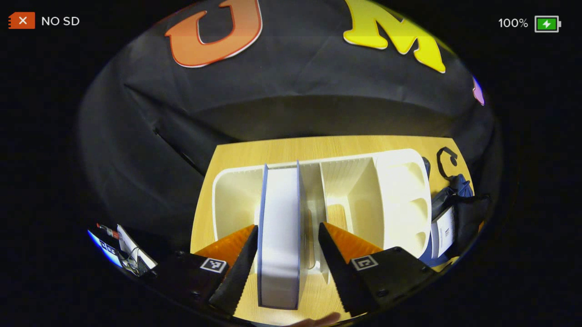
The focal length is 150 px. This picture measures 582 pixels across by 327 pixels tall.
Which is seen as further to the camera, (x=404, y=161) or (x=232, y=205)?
(x=232, y=205)

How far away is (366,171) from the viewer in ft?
0.706

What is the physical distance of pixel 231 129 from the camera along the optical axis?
0.418m

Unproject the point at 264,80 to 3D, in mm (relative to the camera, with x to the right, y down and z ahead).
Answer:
(-58, -219, 269)

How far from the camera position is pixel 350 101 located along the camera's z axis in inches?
12.15

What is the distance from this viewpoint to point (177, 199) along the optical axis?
1.713 ft

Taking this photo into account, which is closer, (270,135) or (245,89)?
(245,89)

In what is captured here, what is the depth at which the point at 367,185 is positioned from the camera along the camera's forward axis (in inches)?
8.77

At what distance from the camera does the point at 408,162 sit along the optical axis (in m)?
0.166

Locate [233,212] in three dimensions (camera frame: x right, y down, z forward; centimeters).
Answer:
(-9.7, 9.2, 22.2)

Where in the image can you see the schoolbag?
(459, 200)

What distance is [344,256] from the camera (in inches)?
2.92

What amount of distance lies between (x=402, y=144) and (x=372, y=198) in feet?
1.095

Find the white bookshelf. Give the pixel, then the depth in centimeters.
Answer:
[399,190], 16.6 centimeters

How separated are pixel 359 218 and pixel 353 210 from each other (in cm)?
3.5

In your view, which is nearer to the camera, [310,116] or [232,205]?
[232,205]

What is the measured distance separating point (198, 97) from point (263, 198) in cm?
37.6

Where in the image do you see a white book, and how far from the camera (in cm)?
[279, 236], 10.2 cm

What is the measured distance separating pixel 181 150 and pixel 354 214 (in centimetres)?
69.9

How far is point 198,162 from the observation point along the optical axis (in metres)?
0.599
